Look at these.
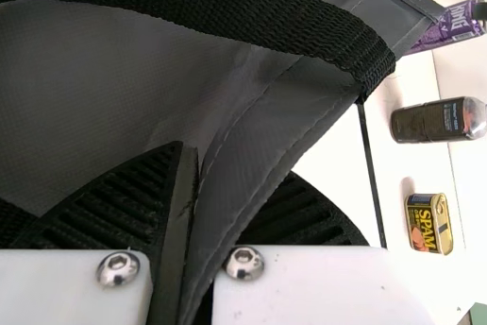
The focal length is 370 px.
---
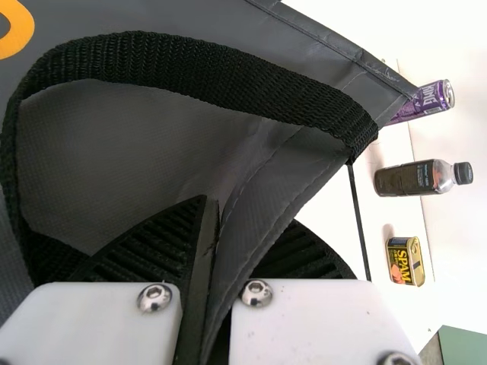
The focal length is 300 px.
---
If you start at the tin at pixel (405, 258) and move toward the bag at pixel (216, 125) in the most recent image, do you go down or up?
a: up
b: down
a
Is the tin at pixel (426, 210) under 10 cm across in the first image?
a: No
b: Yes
b
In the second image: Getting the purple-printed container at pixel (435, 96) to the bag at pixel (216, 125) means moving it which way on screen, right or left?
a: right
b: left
b
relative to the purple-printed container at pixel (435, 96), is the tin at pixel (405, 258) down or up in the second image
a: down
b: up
a
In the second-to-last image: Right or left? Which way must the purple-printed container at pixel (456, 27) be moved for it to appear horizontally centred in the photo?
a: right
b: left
b
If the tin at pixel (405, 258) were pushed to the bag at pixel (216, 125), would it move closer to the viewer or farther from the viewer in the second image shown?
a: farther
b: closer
b
